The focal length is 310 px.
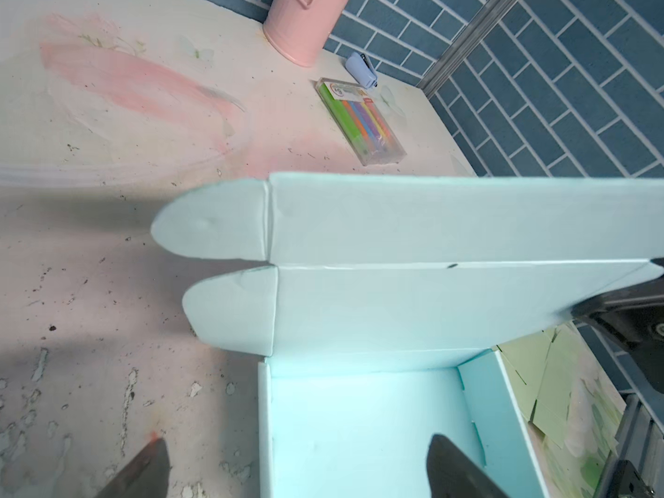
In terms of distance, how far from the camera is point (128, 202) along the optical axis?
22.4cm

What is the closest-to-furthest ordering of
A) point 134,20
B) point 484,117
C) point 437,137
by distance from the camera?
1. point 134,20
2. point 437,137
3. point 484,117

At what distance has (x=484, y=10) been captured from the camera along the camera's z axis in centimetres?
75.4

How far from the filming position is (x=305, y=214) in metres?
0.087

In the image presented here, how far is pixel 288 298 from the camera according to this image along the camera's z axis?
0.394ft

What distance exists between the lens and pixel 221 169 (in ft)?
0.975

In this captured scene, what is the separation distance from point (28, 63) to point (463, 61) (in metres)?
0.844

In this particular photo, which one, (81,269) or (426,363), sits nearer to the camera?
(81,269)

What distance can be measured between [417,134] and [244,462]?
61.2cm

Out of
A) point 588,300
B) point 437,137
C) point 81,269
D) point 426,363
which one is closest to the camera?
point 588,300

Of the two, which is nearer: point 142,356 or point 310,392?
point 142,356

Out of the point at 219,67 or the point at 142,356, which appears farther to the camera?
the point at 219,67

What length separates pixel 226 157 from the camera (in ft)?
1.015

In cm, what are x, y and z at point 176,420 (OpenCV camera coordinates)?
(-9.4, 9.6, 17.4)

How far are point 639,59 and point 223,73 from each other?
69.2 cm

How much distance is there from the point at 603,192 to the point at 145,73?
14.20 inches

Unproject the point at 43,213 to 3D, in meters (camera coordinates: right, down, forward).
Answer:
(-0.188, -0.022, 0.185)

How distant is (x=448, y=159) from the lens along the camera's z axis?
0.686m

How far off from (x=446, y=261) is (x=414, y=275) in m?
0.012

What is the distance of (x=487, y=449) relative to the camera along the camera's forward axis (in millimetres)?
241

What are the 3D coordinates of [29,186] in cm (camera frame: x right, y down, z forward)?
(-20.1, -3.9, 18.8)

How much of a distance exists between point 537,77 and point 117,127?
78.7 cm

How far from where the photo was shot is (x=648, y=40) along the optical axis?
60.9 cm
